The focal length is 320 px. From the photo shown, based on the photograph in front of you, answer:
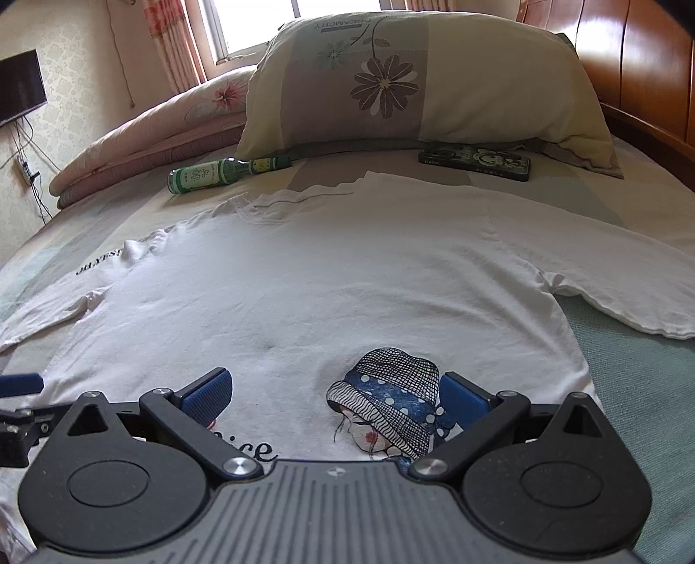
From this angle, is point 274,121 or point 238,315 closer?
point 238,315

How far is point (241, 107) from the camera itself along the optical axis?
670 millimetres

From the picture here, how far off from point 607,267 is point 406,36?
451mm

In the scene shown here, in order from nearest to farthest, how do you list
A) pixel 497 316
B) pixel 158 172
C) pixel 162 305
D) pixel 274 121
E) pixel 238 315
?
pixel 497 316, pixel 238 315, pixel 162 305, pixel 274 121, pixel 158 172

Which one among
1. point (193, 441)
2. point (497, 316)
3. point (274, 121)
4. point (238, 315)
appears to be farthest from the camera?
point (274, 121)

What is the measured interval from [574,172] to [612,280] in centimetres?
25.7

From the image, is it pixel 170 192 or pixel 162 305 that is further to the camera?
pixel 170 192

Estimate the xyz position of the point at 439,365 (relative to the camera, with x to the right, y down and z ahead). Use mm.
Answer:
(59, 38, 176)

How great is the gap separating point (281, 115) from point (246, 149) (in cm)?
9.8

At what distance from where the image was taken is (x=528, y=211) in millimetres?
276

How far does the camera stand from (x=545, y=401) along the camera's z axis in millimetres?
139

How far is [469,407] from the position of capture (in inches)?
4.02

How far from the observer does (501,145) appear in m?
0.414

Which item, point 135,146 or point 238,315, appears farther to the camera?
point 135,146

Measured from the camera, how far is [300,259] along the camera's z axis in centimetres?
28.2

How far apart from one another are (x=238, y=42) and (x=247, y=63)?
0.284 metres

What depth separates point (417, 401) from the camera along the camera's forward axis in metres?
0.162

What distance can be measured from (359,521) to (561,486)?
0.126 ft

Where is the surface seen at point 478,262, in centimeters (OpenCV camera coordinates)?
(10.7, -2.7, 22.7)

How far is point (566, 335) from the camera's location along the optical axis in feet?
0.526

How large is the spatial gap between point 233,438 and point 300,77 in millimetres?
525

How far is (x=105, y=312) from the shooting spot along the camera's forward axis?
290 millimetres

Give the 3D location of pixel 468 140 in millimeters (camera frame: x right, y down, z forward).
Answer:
(204, -242, 424)
